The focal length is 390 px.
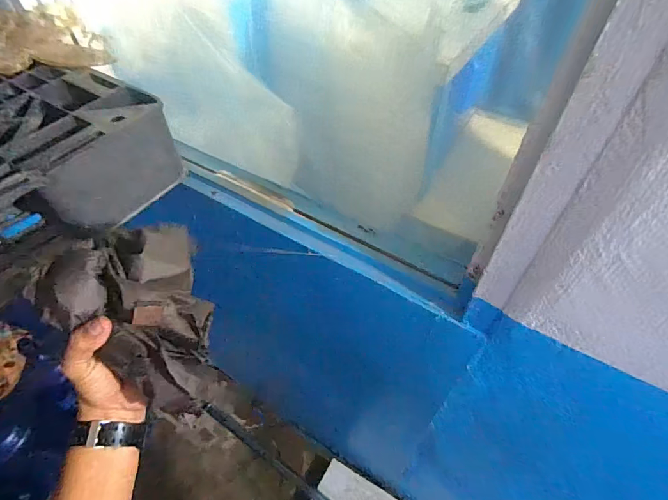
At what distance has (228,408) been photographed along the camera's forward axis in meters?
1.59

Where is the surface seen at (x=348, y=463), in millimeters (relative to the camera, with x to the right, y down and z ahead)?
(49, 769, 1378)

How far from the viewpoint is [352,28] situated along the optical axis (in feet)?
4.43

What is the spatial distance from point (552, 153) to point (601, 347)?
23.7cm

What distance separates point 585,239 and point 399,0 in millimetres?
1708

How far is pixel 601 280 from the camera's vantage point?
1.213ft

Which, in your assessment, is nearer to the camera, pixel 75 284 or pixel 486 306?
pixel 75 284

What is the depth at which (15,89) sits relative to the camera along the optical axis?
56.6cm

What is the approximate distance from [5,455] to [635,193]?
1.79 m

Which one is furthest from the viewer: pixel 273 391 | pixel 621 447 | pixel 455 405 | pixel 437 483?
pixel 273 391

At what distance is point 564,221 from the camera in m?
0.36

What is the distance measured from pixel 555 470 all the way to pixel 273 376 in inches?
42.76

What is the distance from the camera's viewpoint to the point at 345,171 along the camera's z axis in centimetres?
160.2

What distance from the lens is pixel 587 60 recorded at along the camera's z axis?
10.99 inches

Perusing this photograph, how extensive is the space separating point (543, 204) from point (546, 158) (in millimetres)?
47

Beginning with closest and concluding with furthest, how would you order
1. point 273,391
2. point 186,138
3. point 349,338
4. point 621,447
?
1. point 621,447
2. point 186,138
3. point 349,338
4. point 273,391

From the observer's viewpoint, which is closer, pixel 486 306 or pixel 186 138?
pixel 486 306

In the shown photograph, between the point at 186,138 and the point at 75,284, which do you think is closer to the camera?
the point at 75,284

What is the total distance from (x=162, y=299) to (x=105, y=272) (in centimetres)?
6.7

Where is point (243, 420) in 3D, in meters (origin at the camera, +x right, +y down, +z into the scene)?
(-0.368, 0.695, 1.563)

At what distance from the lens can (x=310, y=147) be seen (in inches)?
63.46

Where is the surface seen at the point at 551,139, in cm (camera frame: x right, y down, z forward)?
(17.8, -9.0, 32.6)

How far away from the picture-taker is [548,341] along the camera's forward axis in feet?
1.52
